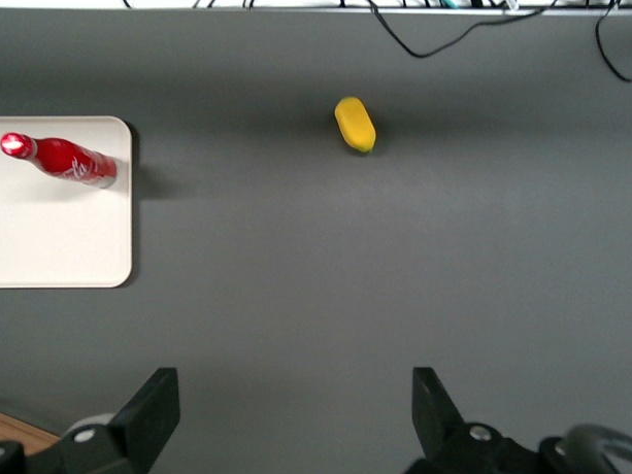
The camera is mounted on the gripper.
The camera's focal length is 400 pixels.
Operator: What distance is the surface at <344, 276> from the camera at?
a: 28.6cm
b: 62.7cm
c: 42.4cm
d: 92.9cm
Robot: b
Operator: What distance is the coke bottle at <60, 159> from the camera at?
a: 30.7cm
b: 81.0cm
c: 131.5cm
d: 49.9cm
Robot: d
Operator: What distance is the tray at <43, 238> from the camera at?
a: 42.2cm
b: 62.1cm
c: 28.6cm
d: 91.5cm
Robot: b
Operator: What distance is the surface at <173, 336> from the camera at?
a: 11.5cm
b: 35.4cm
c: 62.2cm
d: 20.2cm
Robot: c
